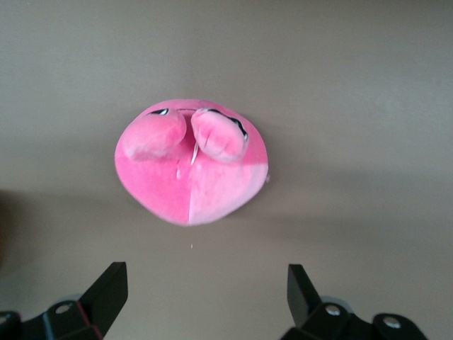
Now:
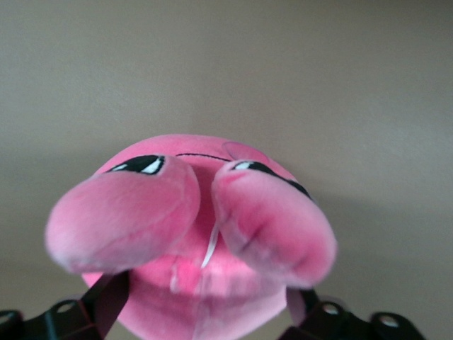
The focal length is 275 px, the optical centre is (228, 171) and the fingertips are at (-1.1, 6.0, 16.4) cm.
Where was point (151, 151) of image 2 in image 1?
[160, 110]
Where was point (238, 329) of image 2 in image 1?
[215, 201]
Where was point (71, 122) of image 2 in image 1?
[102, 97]
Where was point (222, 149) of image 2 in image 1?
[199, 105]
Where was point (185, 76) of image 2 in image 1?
[177, 60]
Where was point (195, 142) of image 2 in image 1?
[184, 102]
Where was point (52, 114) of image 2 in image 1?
[88, 93]
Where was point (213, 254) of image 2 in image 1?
[196, 157]
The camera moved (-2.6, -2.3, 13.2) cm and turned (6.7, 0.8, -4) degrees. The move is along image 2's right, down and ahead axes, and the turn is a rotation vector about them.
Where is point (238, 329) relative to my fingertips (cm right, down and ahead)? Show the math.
Same point in image 1: (215, 201)
Lens distortion: small
Without the rotation = (215, 201) rotated by (-6.7, -0.8, 4) degrees = (208, 233)
Disparity in y = 233 - 329 = -96 px
Pixels from centre = 233 - 171 = 62 px
Depth = (focal length * move down - pixels from centre * move ahead) / disparity = (275 * (-2.3) - 62 * 13.2) / (-96) = (-632.5 - 818.4) / (-96) = -1450.9 / (-96) = 15.1 cm
Right of the camera = (x - centre x) * depth / focal length = (238 - 228) * 15.1 / 275 = 0.5 cm
Down from the camera = (y - centre y) * depth / focal length = (329 - 171) * 15.1 / 275 = 8.7 cm
From the fingertips = (right, down, depth) - fingertips = (0.5, 8.7, 15.1) - (-1.1, 6.0, 16.4) = (1.6, 2.7, -1.3) cm
Between the fingers? no
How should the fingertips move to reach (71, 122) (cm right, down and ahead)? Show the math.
Same point in image 1: (102, 97)
Lens distortion: small
Without the rotation = (102, 97) rotated by (-6.7, -0.8, 4) degrees = (105, 122)
Disparity in x = 105 - 71 = 34 px
Pixels from centre = 105 - 228 = -123 px
Depth = (focal length * move right - pixels from centre * move ahead) / disparity = (275 * (-2.6) - (-123) * 13.2) / 34 = (-715 - (-1623.6)) / 34 = 908.6 / 34 = 26.7 cm
Right of the camera = (x - centre x) * depth / focal length = (71 - 228) * 26.7 / 275 = -15.2 cm
Down from the camera = (y - centre y) * depth / focal length = (122 - 171) * 26.7 / 275 = -4.8 cm
From the fingertips = (right, down, depth) - fingertips = (-15.2, -4.8, 26.7) - (-1.1, 6.0, 16.4) = (-14.1, -10.8, 10.3) cm
Between the fingers? no
